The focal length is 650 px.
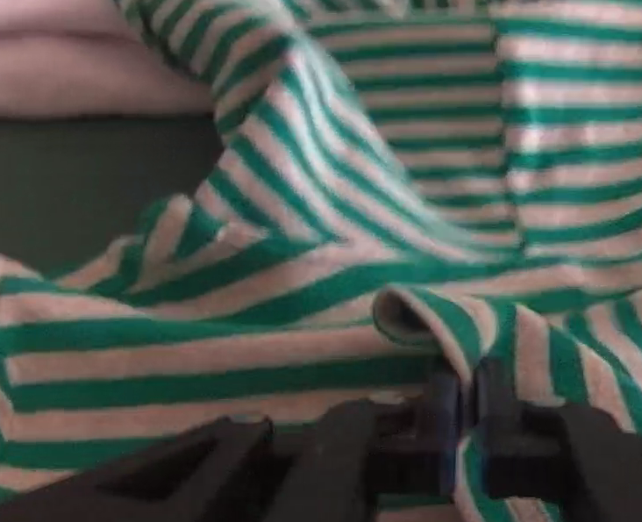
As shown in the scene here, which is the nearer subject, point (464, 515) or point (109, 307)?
point (464, 515)

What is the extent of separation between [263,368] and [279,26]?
0.110 metres

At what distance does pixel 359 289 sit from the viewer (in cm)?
20.8

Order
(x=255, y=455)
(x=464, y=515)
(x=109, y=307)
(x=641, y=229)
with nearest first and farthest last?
(x=255, y=455) < (x=464, y=515) < (x=109, y=307) < (x=641, y=229)

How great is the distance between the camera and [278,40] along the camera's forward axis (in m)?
0.207

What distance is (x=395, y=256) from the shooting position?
0.711ft

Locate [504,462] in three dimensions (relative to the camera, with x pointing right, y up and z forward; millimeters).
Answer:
(27, -32, 95)

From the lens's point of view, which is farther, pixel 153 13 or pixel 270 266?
pixel 153 13

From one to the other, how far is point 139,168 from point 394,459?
0.203 metres

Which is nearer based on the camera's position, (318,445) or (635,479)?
(635,479)

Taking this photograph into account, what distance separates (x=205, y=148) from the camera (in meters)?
0.272

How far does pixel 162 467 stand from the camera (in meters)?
0.086

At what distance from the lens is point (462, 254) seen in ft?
0.741

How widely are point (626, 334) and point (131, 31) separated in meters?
0.234

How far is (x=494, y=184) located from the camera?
0.246 metres

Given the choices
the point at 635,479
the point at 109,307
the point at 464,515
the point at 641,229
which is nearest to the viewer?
the point at 635,479

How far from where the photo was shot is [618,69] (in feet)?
0.840

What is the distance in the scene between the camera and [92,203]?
0.839ft

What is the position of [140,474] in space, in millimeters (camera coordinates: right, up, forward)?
(-25, -28, 83)

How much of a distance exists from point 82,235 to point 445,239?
13.9 centimetres

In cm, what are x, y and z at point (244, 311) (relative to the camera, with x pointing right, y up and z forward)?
(-2.5, -1.6, 20.7)

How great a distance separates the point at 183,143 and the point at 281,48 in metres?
0.085

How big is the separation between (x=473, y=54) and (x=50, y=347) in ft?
0.623
